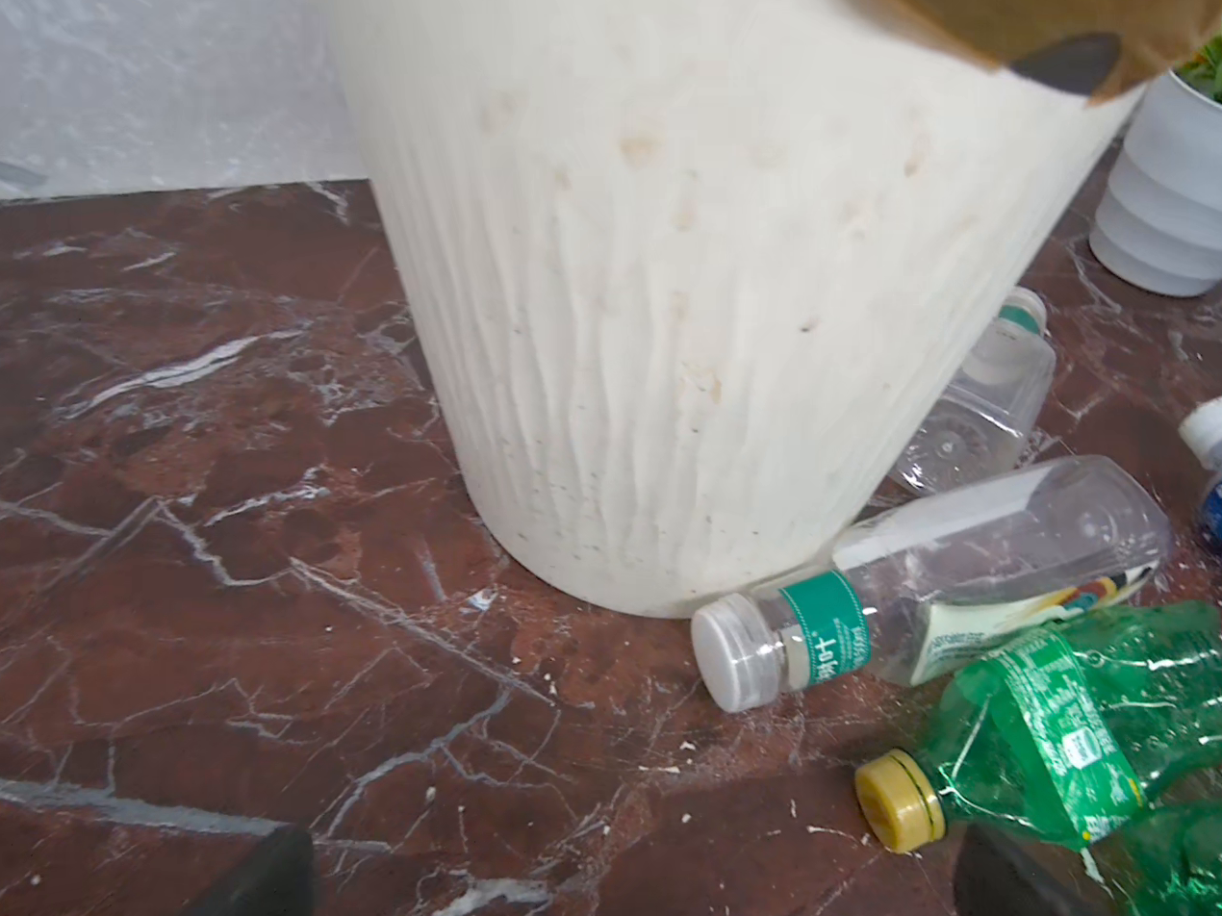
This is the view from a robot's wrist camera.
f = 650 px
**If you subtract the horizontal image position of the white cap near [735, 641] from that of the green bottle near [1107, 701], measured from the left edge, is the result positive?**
yes

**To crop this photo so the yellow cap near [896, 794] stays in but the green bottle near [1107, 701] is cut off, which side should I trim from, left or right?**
right

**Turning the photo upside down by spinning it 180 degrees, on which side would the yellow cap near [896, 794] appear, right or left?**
left

